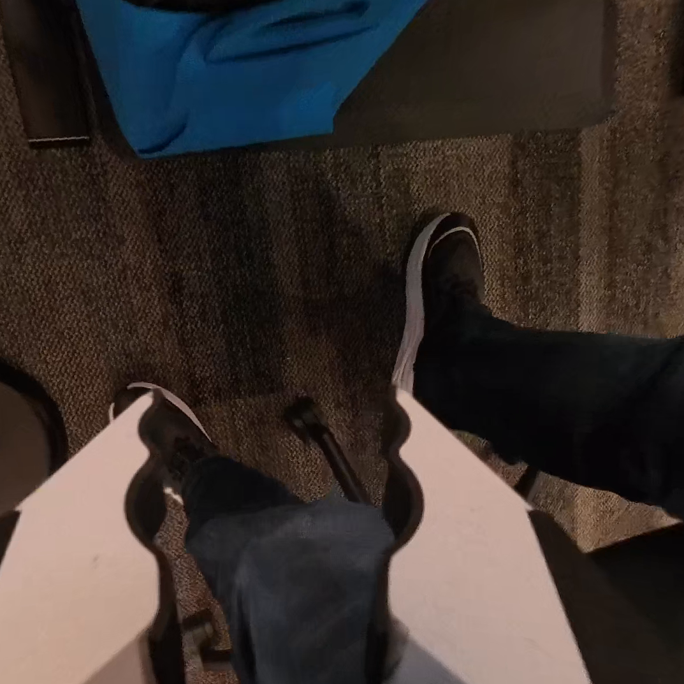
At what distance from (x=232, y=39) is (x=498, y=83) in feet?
1.798

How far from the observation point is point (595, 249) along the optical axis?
1009mm

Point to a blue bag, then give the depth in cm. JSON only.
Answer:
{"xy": [259, 54], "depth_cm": 54.3}

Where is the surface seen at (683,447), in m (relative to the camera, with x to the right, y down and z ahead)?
(0.241, 0.084, 0.397)

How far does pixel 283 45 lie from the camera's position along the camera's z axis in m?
0.548

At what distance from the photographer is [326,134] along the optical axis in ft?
2.702

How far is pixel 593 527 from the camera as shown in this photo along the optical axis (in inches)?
41.23

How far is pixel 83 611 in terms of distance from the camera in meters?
0.061

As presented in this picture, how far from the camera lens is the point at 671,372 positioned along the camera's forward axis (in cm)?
42.5

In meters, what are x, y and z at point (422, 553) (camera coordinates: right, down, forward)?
(0.012, 0.034, 0.079)

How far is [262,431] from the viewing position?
31.26 inches

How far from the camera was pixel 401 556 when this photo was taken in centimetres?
7.8
